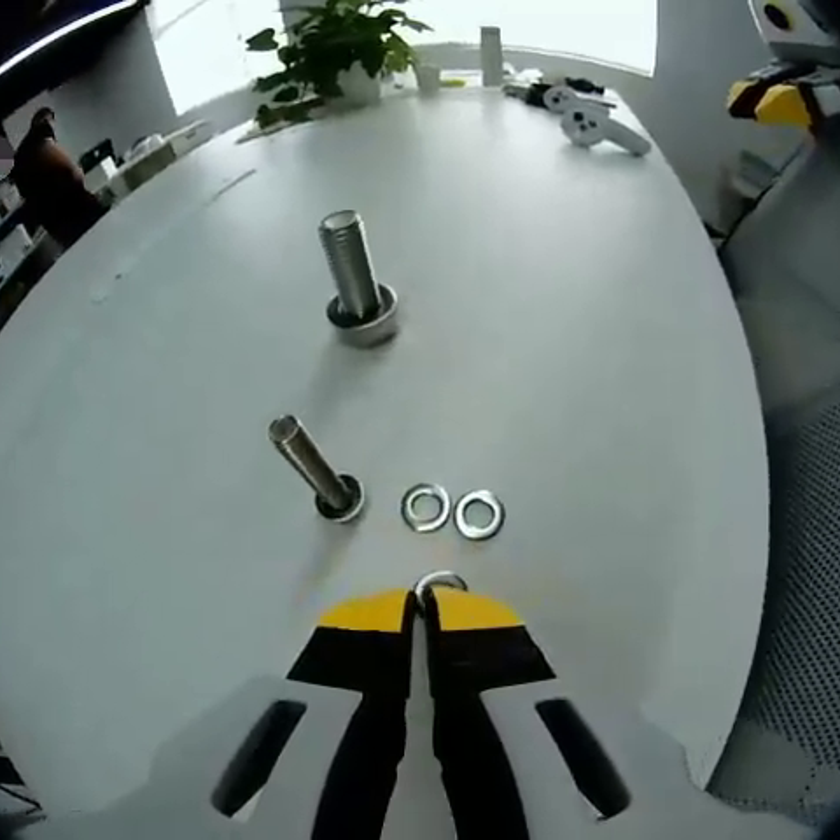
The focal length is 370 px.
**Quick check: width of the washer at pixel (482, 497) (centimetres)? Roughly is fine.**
About 2 cm

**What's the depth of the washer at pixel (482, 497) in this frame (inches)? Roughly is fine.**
About 6 in

